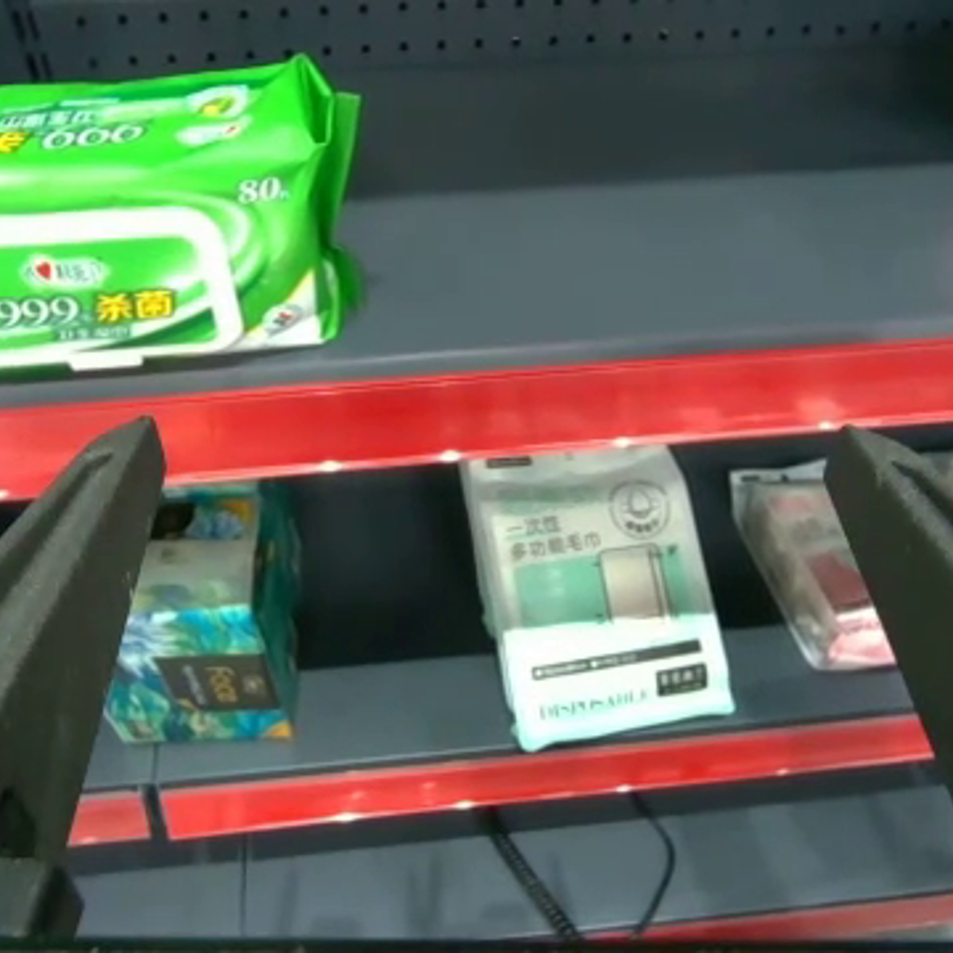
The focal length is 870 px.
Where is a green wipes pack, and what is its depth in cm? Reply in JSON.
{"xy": [51, 213], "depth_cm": 30.5}
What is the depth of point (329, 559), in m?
0.80
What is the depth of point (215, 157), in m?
0.30
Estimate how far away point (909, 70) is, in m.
0.55
